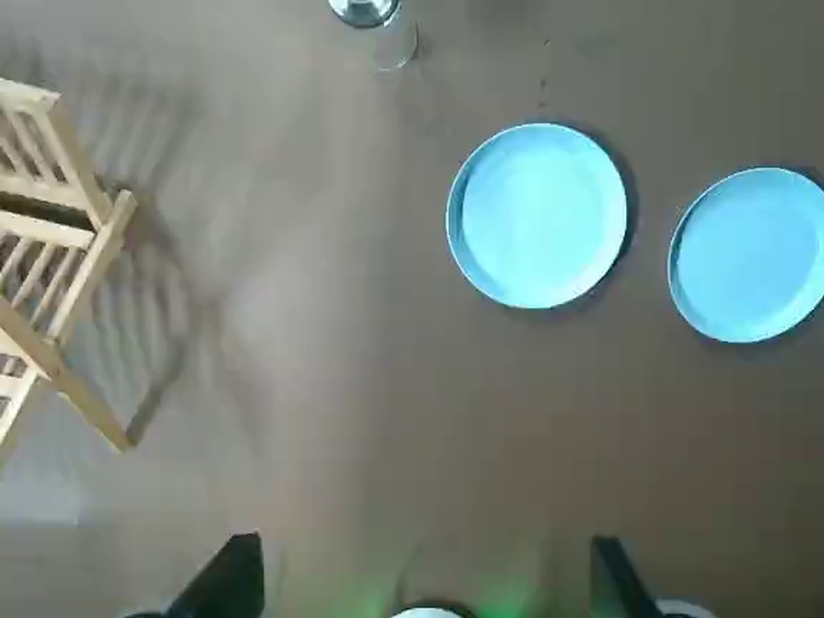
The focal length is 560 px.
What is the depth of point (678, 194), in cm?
58.4
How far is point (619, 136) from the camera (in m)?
0.566
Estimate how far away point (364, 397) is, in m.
0.639
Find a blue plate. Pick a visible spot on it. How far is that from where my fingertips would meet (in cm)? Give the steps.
Where the fingertips would meet: pixel (430, 541), depth: about 15.6 cm
Blue plate: pixel (536, 208), depth: about 58.3 cm
Ahead = object depth - fingertip depth = 58.3 - 15.6 = 42.7 cm
Right of the fingertips: about 8.9 cm
Down from the fingertips: about -20.0 cm
Total distance = sqrt(ahead^2 + right^2 + down^2) = sqrt(42.7^2 + 8.9^2 + (-20.0)^2) = 48.0 cm
